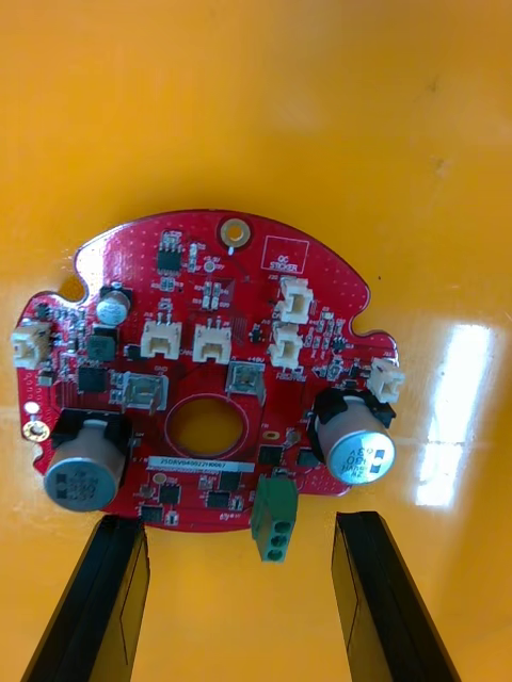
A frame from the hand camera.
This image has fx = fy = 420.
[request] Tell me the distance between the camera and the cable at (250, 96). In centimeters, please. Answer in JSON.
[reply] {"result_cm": null}
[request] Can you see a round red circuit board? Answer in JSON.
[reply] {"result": true}
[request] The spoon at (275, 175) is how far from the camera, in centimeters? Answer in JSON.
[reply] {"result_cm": null}
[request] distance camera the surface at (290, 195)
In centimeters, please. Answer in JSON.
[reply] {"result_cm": 10}
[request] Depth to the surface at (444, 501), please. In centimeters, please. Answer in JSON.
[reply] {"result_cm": 13}
